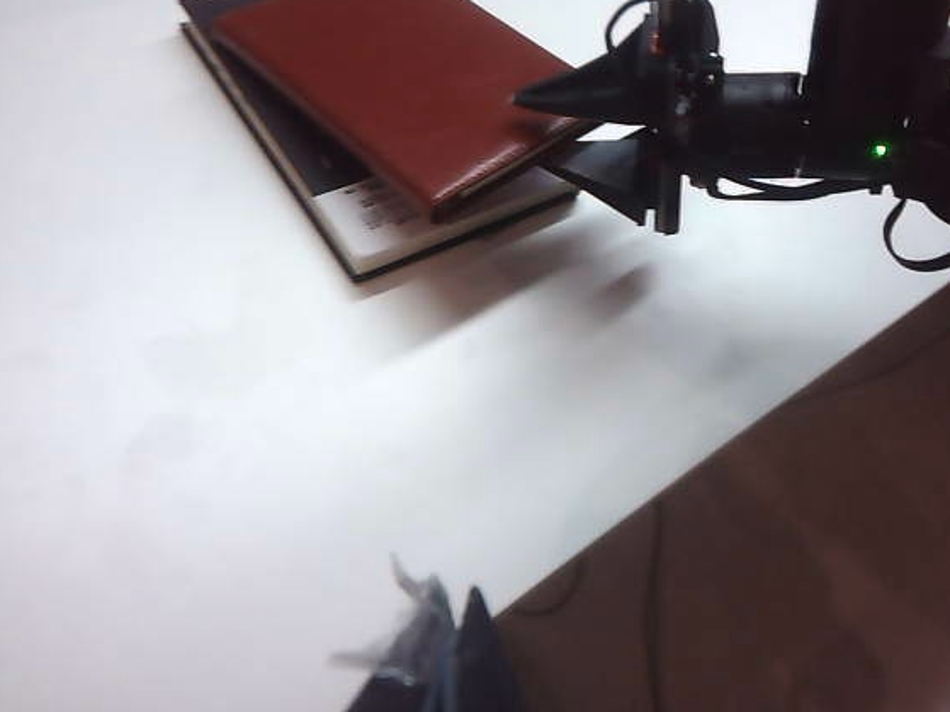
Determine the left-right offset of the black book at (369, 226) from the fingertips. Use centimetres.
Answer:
8.6 cm left
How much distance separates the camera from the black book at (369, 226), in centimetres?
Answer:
45.0 cm
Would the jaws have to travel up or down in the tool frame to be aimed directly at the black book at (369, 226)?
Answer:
down
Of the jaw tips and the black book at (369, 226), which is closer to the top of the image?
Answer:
the black book at (369, 226)
